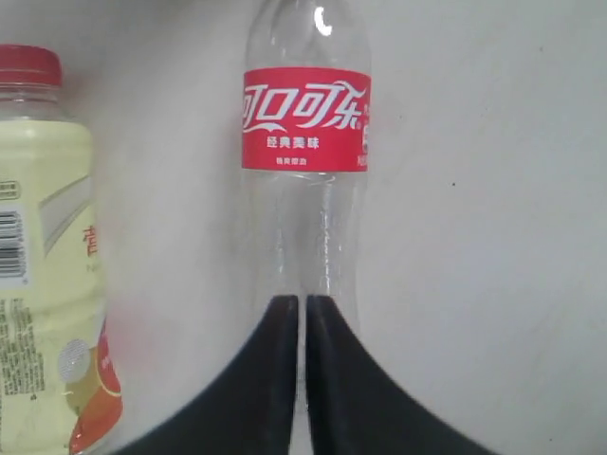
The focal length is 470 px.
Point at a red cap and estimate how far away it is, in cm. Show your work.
Position in the image: (24, 63)
Edges: (29, 83), (32, 47)
Size in pixels = sqrt((32 - 29)**2 + (83 - 47)**2) = 36 px
Real size ~ 1.8 cm
Distance from the camera = focal length * real size / size in pixels = 470 * 1.8 / 36 = 23.5 cm
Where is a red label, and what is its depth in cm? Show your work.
Position in the image: (306, 114)
Edges: (243, 117), (368, 121)
Size in pixels = sqrt((368 - 243)**2 + (121 - 117)**2) = 125 px
Real size ~ 5.8 cm
Distance from the camera = focal length * real size / size in pixels = 470 * 5.8 / 125 = 21.8 cm
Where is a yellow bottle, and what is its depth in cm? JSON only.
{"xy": [60, 388], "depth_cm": 22.2}
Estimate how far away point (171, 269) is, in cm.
27.3
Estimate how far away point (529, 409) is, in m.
0.28
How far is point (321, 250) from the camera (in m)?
0.27
